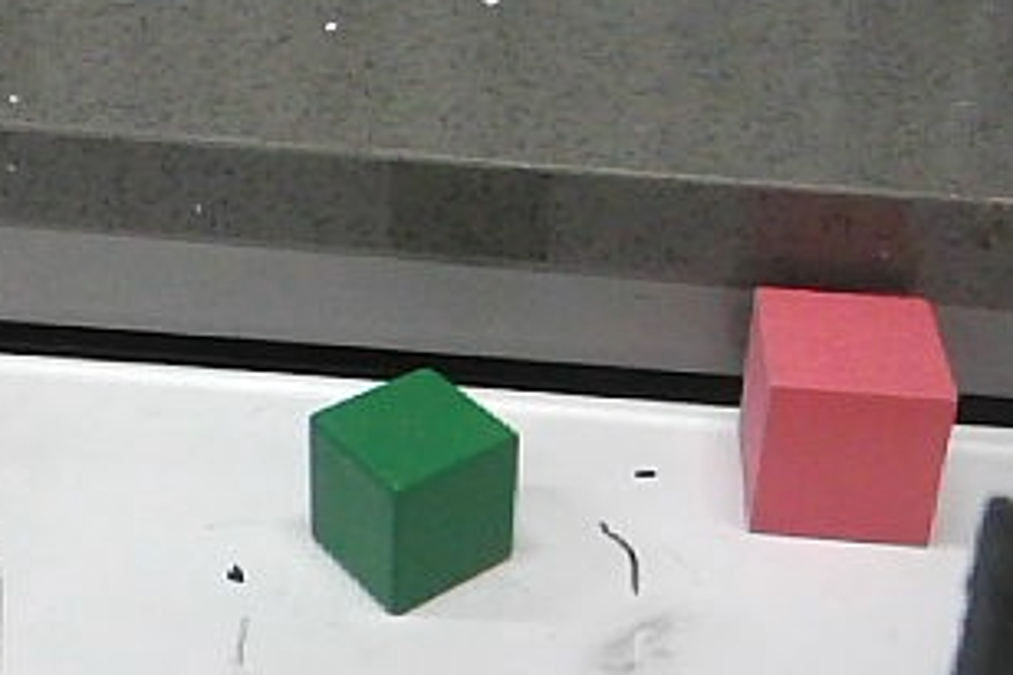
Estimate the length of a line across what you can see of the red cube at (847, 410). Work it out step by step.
Actual span ≈ 8.3 cm
Endpoints: (839, 539), (856, 293)
Apparent span = √((856 − 839)² + (539 − 293)²) = 247 px
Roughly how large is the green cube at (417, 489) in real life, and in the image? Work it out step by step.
Actual span ≈ 6.5 cm
Endpoints: (369, 394), (462, 579)
Apparent span = √((462 − 369)² + (579 − 394)²) = 207 px
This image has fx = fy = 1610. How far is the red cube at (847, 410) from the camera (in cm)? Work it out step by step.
Depth = focal length × actual span ÷ apparent span = 1610 × 8.3 ÷ 247 = 54.1 cm
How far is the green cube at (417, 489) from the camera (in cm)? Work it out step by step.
Depth = focal length × actual span ÷ apparent span = 1610 × 6.5 ÷ 207 = 50.6 cm
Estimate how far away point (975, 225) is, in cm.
55.8
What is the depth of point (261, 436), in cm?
57.3
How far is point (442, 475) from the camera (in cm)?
48.4
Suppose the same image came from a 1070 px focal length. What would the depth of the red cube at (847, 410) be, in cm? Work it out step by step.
Depth = focal length × actual span ÷ apparent span = 1070 × 8.3 ÷ 247 = 36.0 cm
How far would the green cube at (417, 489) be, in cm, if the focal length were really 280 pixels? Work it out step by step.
Depth = focal length × actual span ÷ apparent span = 280 × 6.5 ÷ 207 = 8.8 cm
